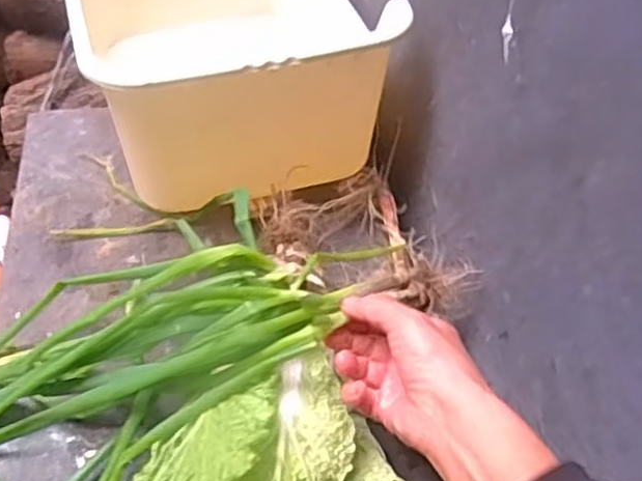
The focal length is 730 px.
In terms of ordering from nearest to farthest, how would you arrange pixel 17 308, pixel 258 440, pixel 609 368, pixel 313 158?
pixel 258 440 < pixel 609 368 < pixel 17 308 < pixel 313 158

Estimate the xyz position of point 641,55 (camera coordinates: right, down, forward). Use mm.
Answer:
(177, -103, 436)

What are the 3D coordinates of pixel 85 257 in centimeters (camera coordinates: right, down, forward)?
(-22.2, 1.7, 66.7)

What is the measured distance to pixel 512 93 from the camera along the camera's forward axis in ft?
1.84

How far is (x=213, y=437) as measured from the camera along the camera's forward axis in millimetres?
466

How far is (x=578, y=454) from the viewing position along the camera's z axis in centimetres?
55.2

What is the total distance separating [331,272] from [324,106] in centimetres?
15.0

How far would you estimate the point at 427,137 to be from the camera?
695 millimetres

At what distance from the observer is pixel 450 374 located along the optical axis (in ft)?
1.45

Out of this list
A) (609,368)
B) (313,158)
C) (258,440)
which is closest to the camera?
(258,440)

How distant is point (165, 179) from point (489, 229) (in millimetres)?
294

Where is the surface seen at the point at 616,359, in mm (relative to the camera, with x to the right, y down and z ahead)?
(193, 80, 505)

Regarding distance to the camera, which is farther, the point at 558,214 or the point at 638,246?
the point at 558,214

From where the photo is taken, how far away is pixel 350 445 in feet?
1.68

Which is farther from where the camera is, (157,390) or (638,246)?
(157,390)

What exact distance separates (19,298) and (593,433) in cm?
48.0

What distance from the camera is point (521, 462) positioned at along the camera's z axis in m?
0.40

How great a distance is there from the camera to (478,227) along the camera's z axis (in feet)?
2.11

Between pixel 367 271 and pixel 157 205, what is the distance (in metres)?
0.21

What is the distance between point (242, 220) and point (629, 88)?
266 millimetres

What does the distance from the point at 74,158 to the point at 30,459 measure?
335 mm

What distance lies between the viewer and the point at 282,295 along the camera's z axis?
0.53 m

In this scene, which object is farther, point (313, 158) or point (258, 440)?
point (313, 158)
